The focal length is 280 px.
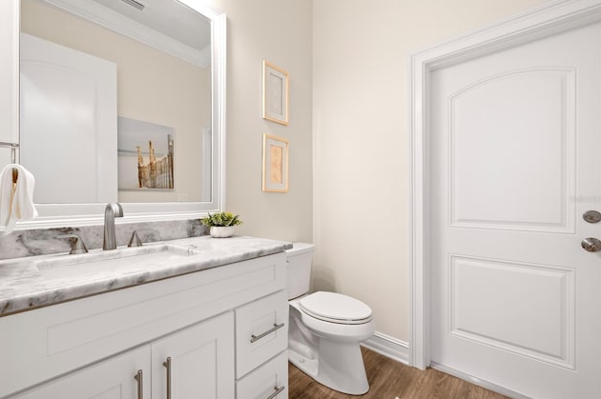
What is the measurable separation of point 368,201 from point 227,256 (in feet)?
4.29

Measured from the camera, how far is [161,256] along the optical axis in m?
1.18

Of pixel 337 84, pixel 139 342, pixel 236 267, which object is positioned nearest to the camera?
pixel 139 342

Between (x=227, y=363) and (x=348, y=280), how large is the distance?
133 cm

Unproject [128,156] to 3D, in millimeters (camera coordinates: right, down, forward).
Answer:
(-784, -196, 1288)

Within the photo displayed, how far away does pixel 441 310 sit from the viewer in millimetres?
1840

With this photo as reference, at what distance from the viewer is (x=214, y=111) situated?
1.63 m

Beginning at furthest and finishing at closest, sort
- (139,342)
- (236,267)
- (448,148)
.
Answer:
(448,148)
(236,267)
(139,342)

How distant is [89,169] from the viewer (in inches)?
46.1

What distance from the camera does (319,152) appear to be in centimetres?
235

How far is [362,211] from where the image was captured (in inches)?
82.5

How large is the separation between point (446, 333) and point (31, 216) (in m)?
2.12

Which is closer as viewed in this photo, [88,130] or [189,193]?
[88,130]

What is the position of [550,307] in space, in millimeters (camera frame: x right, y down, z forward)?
(1300, 560, 1487)

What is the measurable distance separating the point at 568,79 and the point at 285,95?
1.60 m

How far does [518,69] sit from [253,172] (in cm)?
162

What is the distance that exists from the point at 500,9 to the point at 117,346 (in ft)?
7.31

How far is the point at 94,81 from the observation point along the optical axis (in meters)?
1.18

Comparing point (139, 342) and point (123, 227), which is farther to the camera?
point (123, 227)

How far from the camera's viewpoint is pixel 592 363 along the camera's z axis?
1.39m

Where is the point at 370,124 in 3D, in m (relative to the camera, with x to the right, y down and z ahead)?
(0.50, -0.54, 2.03)

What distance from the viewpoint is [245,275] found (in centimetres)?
108

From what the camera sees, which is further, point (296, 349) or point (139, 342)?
point (296, 349)
